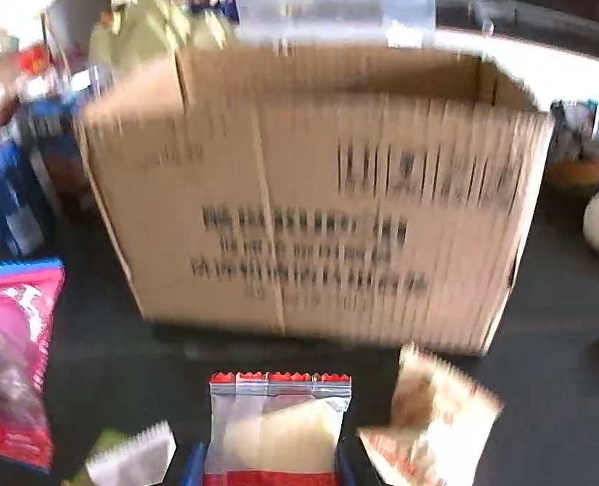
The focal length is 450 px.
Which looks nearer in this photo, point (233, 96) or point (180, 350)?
point (180, 350)

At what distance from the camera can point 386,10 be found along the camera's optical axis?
0.40 meters

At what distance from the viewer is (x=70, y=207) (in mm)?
418

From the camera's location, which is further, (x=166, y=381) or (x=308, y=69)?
(x=308, y=69)

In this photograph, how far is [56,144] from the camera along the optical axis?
0.38 meters

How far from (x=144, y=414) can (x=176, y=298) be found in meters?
0.08

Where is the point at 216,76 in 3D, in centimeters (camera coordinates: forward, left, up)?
(32.0, 6.0, 12.9)

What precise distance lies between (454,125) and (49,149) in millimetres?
368

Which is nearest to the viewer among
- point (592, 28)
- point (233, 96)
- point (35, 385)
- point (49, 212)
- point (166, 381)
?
point (35, 385)

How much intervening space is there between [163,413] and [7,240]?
0.26 metres

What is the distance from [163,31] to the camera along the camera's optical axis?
439 millimetres

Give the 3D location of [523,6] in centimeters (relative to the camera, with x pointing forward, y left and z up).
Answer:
(125.6, -76.7, 85.6)

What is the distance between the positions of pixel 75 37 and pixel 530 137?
123.04 inches

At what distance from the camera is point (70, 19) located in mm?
2409

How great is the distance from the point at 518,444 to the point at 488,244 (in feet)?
0.38

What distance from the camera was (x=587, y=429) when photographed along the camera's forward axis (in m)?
0.21

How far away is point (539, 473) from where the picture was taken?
197 millimetres

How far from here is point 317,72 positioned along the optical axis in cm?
30.5

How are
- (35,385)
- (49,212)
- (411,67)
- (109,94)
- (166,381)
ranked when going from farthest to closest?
1. (49,212)
2. (411,67)
3. (166,381)
4. (109,94)
5. (35,385)

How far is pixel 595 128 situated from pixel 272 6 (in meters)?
0.34

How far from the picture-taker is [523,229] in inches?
7.55

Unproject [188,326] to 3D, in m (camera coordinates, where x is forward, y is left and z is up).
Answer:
(0.296, 0.076, -0.056)

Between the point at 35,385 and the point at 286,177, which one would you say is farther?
the point at 286,177
